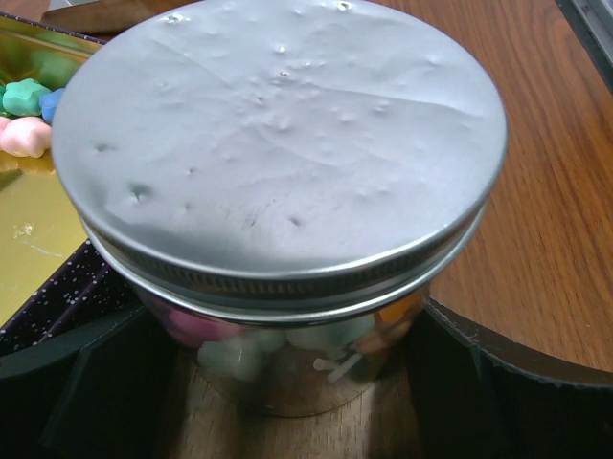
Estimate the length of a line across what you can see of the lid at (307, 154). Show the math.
Real size ≈ 7.4 cm
Edge pixels: (54, 154), (503, 154)
Apparent size = 503 - 54 = 449 px
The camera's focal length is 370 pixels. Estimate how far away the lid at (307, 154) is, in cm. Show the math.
Depth = focal length * real size / apparent size = 370 * 7.4 / 449 = 6.1 cm
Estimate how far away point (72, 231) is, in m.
0.16
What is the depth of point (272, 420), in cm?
12.7
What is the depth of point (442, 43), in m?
0.08
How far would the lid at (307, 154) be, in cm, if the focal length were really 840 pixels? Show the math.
Depth = focal length * real size / apparent size = 840 * 7.4 / 449 = 13.8 cm
